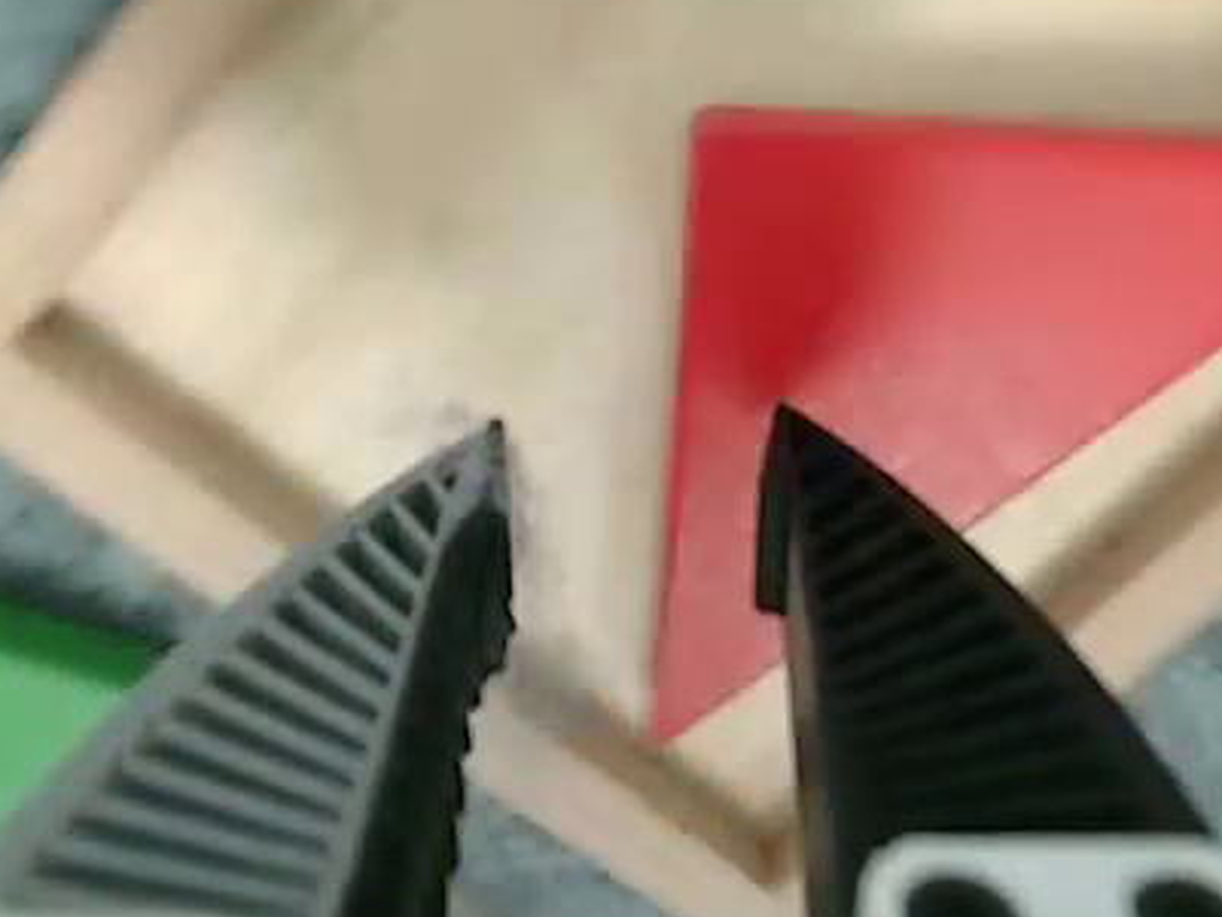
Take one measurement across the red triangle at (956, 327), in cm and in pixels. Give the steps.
True size ≈ 4.7 cm
Edges: (803, 113), (1054, 465)
Size in the image = sqrt((1054 - 803)^2 + (465 - 113)^2) = 432 px
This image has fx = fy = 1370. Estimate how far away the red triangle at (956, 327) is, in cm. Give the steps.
Depth = focal length * true size / size in the image = 1370 * 4.7 / 432 = 14.9 cm
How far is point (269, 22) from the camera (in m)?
0.137
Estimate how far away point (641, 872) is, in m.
0.169
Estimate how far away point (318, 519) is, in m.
0.153
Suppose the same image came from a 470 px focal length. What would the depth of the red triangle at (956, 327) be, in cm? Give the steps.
Depth = focal length * true size / size in the image = 470 * 4.7 / 432 = 5.1 cm
